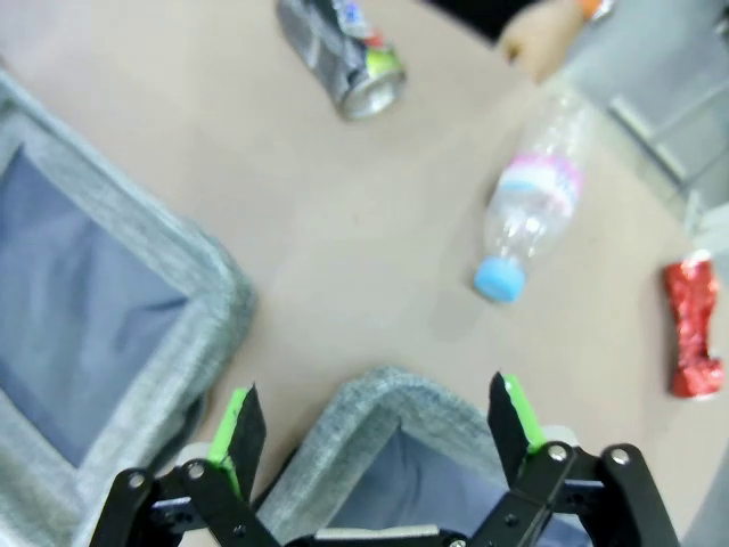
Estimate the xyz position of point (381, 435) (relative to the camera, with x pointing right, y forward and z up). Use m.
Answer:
(0.013, 0.252, -0.095)

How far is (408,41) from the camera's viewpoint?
0.31 meters

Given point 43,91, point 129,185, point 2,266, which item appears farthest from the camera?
point 43,91

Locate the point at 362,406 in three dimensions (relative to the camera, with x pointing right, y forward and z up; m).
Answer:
(0.001, 0.198, -0.059)

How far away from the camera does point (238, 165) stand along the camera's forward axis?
276 mm

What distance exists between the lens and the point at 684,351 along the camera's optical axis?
0.903ft

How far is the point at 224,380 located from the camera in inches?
10.05

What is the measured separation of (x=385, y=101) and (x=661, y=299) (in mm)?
299

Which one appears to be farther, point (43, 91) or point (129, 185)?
point (43, 91)

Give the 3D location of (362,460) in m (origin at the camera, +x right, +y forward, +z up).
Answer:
(0.001, 0.249, -0.112)

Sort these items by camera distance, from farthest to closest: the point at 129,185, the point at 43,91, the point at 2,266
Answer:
the point at 43,91, the point at 2,266, the point at 129,185

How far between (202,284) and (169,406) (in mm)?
91

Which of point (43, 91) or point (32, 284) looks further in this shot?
point (43, 91)

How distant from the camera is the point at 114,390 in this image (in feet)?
0.78

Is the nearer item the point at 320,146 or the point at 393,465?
the point at 393,465

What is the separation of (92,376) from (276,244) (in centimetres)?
15.8

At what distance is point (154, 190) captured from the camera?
265mm

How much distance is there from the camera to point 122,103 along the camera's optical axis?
0.885ft

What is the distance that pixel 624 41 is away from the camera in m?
1.17

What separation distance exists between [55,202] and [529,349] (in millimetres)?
370

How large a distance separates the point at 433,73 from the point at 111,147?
0.860ft

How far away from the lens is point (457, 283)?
286mm

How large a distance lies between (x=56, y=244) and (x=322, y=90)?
23.1cm
